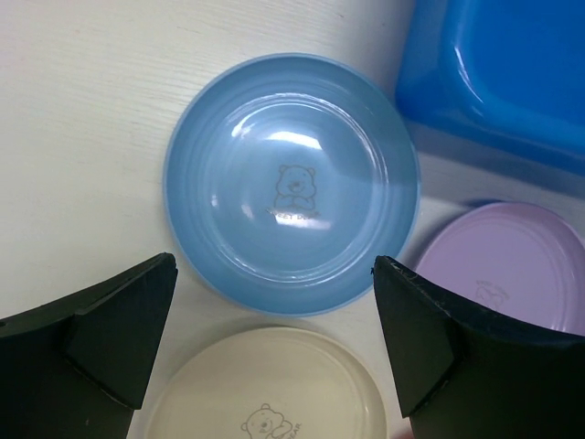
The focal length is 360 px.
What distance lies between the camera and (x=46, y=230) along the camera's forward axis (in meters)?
0.265

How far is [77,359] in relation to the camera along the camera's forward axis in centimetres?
8.4

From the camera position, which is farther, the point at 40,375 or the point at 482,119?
the point at 482,119

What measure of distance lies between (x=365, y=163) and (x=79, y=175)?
226 millimetres

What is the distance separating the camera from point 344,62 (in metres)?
0.297

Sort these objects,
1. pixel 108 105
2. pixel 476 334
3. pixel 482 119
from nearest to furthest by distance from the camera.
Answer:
pixel 476 334
pixel 482 119
pixel 108 105

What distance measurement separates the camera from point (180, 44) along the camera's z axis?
27.2 cm

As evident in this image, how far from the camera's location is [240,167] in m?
0.288

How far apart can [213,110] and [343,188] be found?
0.122 meters

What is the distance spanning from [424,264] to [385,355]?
89 mm

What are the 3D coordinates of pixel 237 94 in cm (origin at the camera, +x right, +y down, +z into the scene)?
(-3.7, -9.7, 27.2)

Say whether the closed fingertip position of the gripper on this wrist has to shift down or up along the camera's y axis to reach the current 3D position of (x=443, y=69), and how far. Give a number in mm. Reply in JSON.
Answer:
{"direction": "up", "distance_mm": 97}

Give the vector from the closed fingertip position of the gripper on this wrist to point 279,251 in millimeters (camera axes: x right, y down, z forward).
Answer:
(0, 7, 149)

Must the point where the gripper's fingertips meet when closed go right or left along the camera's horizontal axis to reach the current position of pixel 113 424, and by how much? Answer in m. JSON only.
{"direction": "left", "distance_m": 0.043}

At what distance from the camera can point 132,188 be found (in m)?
0.274

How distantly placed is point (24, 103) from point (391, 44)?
0.953ft

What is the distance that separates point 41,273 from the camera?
0.873 feet

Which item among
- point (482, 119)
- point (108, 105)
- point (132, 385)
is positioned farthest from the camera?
point (108, 105)

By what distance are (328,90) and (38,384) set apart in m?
0.269

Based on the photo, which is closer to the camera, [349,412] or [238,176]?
[238,176]

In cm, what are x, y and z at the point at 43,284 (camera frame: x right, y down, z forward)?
(-18.2, 4.7, 26.7)

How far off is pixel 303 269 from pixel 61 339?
0.769 ft

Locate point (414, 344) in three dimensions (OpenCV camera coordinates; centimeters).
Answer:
(3.7, 3.4, 10.1)

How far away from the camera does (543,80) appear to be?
32.9 centimetres

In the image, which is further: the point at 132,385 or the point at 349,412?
the point at 349,412

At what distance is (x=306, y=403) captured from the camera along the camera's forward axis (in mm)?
308

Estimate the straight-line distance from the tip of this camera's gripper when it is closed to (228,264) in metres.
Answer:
0.143
